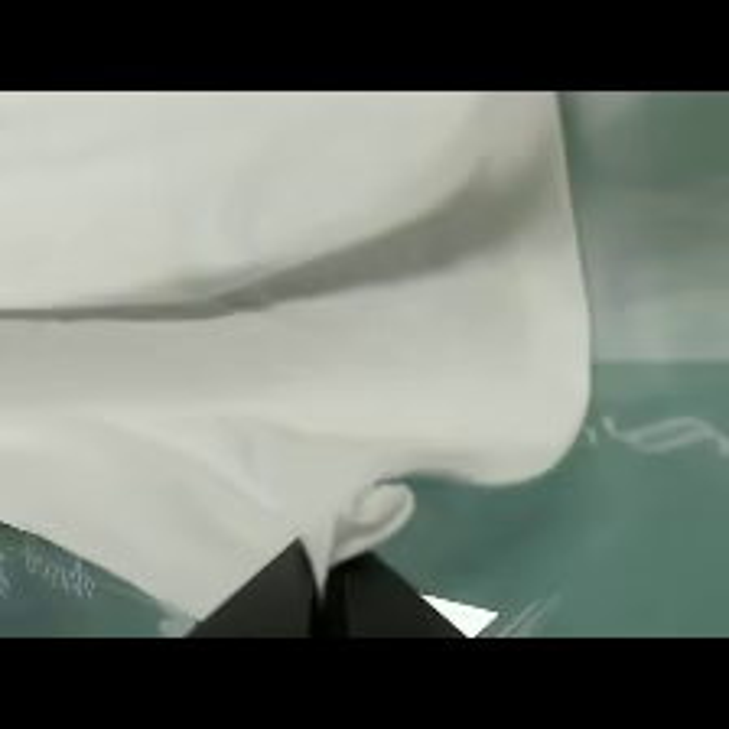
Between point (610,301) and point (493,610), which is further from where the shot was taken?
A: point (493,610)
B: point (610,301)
A
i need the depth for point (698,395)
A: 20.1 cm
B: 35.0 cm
A
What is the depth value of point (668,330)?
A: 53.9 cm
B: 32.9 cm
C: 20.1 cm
C
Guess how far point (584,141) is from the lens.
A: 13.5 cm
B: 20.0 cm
B
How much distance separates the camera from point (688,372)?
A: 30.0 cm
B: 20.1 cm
B
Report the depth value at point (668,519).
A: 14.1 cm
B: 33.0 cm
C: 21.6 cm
C
